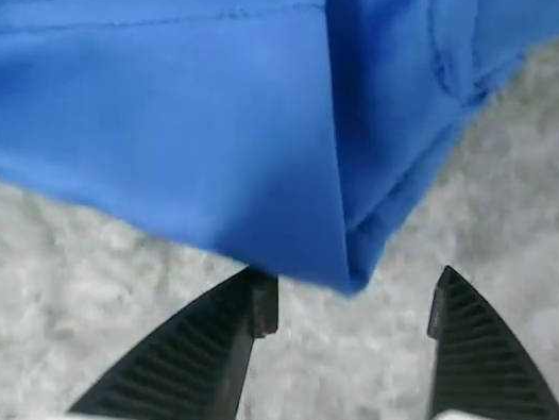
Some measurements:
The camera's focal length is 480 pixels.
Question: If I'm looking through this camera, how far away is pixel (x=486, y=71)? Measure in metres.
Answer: 0.098

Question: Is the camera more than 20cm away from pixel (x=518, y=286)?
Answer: no

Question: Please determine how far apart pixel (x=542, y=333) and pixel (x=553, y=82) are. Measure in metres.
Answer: 0.076

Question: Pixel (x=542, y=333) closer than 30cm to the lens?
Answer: yes

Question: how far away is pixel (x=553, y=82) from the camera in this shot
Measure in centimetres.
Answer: 10.6

